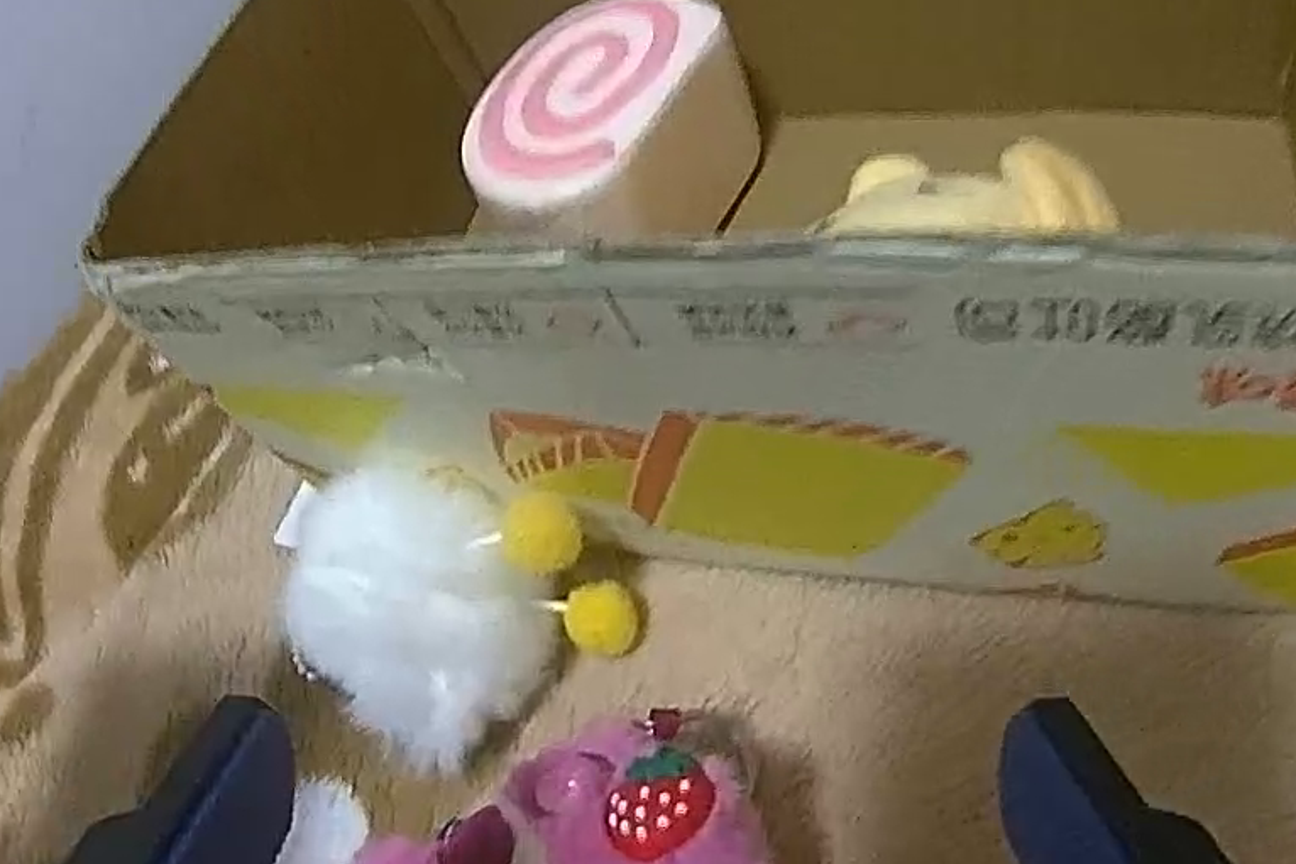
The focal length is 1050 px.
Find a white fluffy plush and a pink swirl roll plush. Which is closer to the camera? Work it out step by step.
White fluffy plush: at (415, 604), depth ≈ 20.3 cm
Pink swirl roll plush: at (609, 122), depth ≈ 23.2 cm
Comparison: 20.3 < 23.2
Answer: white fluffy plush
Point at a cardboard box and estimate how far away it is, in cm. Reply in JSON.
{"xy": [821, 376], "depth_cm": 14.7}
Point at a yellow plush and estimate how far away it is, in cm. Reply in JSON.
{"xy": [990, 198], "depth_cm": 20.5}
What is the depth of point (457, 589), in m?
0.206
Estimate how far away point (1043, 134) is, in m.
0.257
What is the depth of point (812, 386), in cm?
14.9
